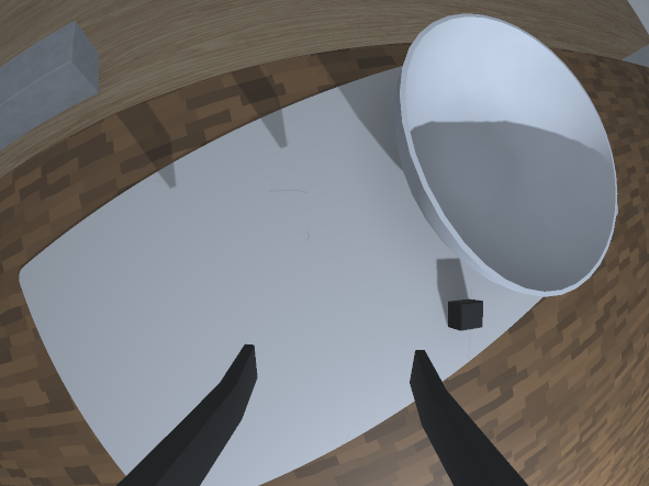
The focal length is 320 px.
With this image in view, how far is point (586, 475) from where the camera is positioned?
0.23m

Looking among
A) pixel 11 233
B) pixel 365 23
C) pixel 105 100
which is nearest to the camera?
pixel 11 233

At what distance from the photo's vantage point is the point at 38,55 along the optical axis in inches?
25.14

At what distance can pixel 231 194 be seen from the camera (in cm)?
19.5

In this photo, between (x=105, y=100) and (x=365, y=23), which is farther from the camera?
(x=365, y=23)

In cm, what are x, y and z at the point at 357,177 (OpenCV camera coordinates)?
(2.2, -4.4, 20.8)

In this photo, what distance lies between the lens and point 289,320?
0.636 ft

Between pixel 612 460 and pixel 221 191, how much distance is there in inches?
22.63

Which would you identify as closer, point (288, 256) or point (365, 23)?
point (288, 256)

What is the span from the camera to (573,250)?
7.21 inches

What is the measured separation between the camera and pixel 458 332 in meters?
0.21

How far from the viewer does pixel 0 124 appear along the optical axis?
67.6cm

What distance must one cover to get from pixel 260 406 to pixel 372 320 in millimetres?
93

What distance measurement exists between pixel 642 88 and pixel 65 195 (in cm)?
78.8

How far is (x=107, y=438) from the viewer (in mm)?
165

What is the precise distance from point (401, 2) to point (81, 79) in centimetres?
129.7

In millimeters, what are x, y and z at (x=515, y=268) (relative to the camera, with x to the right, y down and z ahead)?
(128, 16, 188)
